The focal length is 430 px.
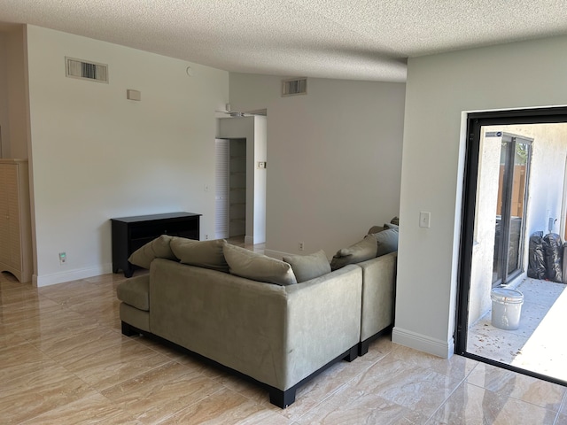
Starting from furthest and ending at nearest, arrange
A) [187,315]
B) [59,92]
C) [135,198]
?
[135,198]
[59,92]
[187,315]

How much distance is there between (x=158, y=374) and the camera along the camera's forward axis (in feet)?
10.2

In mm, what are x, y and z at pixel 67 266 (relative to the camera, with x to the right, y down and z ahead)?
(-2751, 683, 5484)

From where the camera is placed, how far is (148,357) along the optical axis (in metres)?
3.40

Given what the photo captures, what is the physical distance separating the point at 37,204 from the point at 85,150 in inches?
34.9

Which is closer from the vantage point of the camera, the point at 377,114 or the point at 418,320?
the point at 418,320

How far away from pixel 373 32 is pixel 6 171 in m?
4.77

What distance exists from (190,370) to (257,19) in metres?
2.73

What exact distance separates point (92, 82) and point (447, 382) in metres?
5.21

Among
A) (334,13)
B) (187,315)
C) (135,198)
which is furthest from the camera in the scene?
(135,198)

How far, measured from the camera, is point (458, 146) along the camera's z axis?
321cm

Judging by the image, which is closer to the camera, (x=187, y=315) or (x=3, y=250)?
(x=187, y=315)

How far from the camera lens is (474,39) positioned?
9.39 ft

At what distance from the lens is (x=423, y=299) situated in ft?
11.5

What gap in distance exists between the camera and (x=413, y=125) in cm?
344

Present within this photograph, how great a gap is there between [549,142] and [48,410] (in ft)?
12.5

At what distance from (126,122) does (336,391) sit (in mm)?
4605

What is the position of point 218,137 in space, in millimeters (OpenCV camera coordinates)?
(-1274, -1464, 8414)

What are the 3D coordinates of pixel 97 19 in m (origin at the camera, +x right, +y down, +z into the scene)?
(-1.87, -1.94, 4.34)

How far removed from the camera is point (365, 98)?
573 cm

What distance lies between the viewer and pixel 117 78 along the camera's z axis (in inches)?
226

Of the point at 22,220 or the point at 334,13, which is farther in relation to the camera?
the point at 22,220

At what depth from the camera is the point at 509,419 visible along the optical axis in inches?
103
